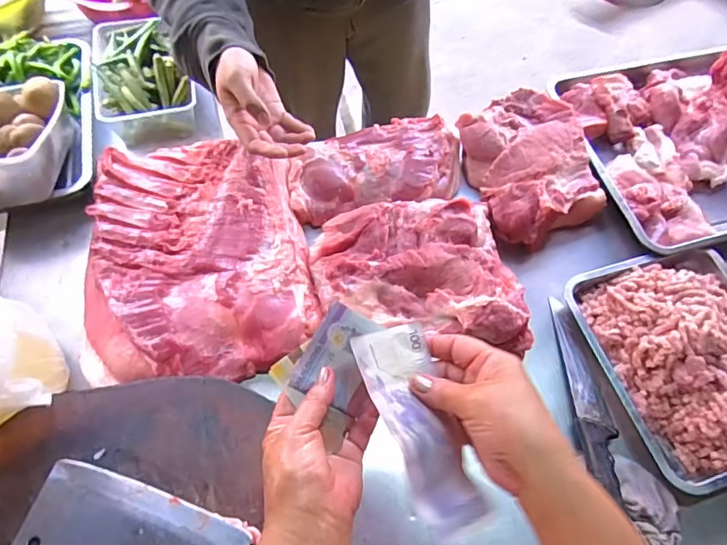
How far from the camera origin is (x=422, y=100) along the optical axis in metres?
1.26

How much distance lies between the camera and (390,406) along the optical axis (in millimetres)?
361

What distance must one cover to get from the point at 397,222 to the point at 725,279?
0.49 metres

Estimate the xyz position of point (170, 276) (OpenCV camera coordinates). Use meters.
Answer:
(-0.268, 0.005, 0.676)

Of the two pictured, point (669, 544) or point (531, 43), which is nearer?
point (669, 544)

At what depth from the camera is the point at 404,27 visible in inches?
41.96

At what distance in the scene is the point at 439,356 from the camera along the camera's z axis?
39.4cm

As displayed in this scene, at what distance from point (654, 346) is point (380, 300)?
36.2cm

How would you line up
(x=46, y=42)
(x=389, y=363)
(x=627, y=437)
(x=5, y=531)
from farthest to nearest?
(x=46, y=42) → (x=627, y=437) → (x=5, y=531) → (x=389, y=363)

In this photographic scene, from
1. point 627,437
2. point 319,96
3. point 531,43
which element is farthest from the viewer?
point 531,43

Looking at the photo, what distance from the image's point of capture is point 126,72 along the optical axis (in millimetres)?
820

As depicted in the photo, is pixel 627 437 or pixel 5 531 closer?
pixel 5 531

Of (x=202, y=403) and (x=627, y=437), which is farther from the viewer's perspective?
(x=627, y=437)

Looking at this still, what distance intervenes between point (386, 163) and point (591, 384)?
0.44 m

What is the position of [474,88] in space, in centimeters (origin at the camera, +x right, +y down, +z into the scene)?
(47.3, -78.3, 207.3)

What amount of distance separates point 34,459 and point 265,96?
48.3 centimetres

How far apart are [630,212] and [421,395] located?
0.56 metres

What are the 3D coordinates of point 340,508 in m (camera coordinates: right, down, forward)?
(-0.015, 0.161, 0.332)

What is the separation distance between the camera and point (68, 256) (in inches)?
28.90

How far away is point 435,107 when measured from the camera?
211.7 cm

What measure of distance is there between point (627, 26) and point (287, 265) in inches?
75.64

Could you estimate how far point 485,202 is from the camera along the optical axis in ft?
2.51

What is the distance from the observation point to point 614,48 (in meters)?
1.94
